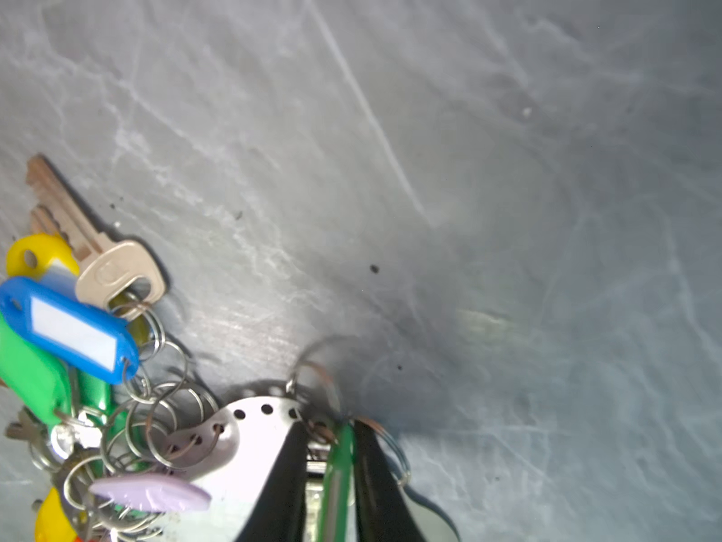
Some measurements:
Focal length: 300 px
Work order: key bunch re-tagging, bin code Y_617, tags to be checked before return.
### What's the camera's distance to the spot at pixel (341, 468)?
9.0cm

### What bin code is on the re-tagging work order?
Y_617

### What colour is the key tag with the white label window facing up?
Blue

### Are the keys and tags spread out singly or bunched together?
They're bunched together in a pile at the lower left.

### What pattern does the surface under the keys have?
Grey marbled, with pale veins

